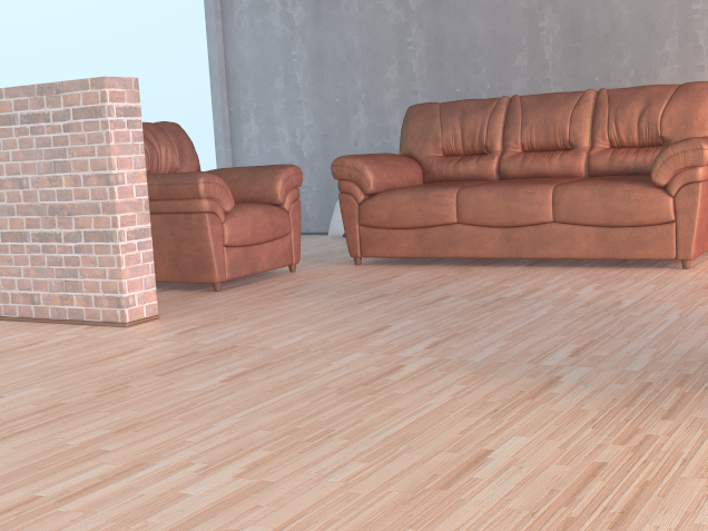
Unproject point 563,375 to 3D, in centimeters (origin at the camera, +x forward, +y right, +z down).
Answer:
(292, 62, 33)

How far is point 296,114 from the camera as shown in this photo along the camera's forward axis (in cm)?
802

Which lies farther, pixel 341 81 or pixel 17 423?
pixel 341 81

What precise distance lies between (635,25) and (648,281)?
2.61 m

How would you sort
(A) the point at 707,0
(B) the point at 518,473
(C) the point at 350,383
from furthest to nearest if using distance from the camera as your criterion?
(A) the point at 707,0, (C) the point at 350,383, (B) the point at 518,473

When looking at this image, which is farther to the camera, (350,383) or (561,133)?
(561,133)

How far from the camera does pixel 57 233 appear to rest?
4.39 meters

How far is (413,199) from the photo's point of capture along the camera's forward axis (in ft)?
18.3

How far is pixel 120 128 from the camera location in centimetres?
420

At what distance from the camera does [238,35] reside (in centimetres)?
820

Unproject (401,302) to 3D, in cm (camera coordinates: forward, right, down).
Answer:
(444, 21, 17)

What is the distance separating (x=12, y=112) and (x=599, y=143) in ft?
10.5

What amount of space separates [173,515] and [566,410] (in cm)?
108

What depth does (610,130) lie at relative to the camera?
223 inches

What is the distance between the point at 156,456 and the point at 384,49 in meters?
5.59

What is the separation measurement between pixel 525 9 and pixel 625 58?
2.63ft

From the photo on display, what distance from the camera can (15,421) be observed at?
2.82 meters

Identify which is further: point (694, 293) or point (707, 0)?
point (707, 0)

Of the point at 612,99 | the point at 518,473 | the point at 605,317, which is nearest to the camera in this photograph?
the point at 518,473

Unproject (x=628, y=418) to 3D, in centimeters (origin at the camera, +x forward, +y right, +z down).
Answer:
(245, 69, 38)

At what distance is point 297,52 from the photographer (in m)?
7.93

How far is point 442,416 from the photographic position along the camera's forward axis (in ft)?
8.45

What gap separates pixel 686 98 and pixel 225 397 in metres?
3.66
